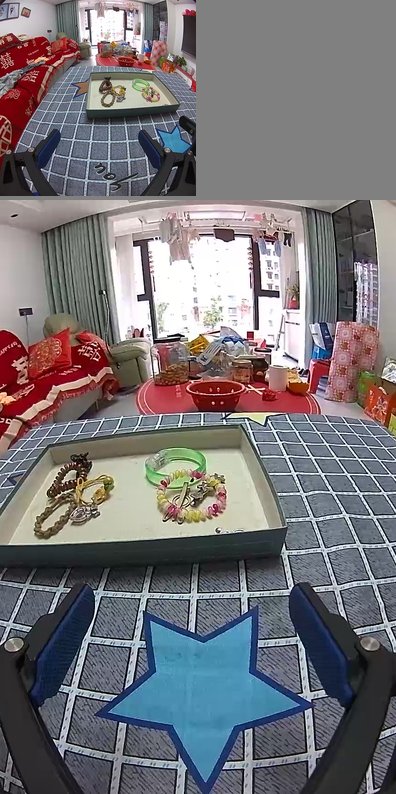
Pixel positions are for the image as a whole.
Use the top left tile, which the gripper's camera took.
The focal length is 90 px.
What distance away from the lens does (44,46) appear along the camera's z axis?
1564mm

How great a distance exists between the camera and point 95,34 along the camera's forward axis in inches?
151.45

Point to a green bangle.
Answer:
[140,84]

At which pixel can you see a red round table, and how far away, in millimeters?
(106,61), 998 millimeters

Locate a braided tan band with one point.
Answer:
(108,98)

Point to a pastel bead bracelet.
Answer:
(150, 94)

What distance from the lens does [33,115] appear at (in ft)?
0.786

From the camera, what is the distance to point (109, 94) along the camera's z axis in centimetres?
30.2

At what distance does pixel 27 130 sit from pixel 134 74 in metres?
0.441

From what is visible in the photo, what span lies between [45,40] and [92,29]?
3.053 m

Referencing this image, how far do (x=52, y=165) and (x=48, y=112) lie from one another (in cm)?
16.1

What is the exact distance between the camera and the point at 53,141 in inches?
3.23

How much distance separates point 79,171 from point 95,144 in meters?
0.065

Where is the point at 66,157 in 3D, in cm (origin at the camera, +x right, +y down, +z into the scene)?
(-6.4, 12.0, 15.3)

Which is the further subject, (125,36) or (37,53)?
(125,36)

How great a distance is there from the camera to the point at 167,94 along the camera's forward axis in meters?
0.279

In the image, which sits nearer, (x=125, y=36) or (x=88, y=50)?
(x=88, y=50)

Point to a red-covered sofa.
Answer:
[18, 60]

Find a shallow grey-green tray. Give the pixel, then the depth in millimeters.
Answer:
(127, 113), 218 millimeters

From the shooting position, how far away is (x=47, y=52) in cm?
164.5

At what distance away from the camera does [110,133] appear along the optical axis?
196 mm

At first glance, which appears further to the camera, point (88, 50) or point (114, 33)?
point (114, 33)

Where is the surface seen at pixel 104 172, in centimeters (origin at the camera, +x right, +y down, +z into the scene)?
(1.2, 13.5, 12.9)
